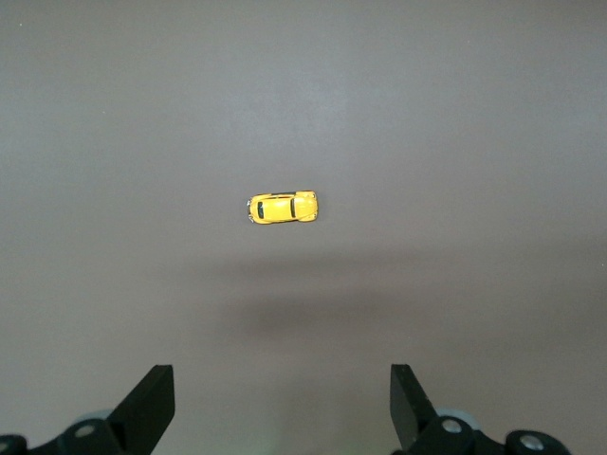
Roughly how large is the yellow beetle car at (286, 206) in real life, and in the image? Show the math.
Physical size ≈ 10.9 cm
Endpoints: (248, 209), (317, 205)
Apparent size = √((317 − 248)² + (209 − 205)²) = 69 px
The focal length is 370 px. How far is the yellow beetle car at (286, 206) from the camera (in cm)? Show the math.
Depth = focal length × physical size ÷ apparent size = 370 × 10.9 ÷ 69 = 58.4 cm
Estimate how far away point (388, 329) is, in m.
0.62
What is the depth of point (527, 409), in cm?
64.6
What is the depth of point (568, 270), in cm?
60.4
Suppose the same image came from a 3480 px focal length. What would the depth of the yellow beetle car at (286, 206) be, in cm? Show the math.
Depth = focal length × physical size ÷ apparent size = 3480 × 10.9 ÷ 69 = 549.7 cm
